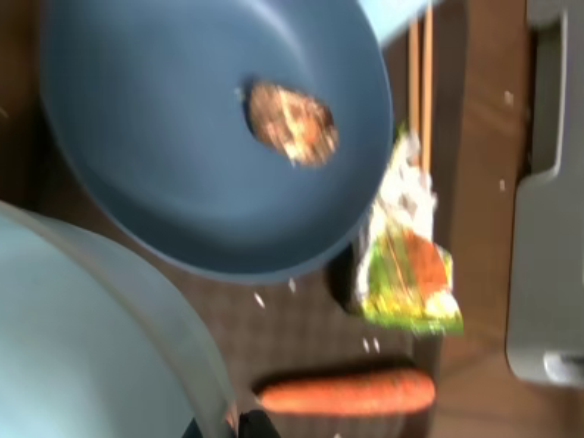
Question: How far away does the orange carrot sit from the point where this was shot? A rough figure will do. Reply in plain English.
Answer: The orange carrot sits 312 millimeters from the camera.

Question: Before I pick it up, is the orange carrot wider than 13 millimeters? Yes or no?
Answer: Yes.

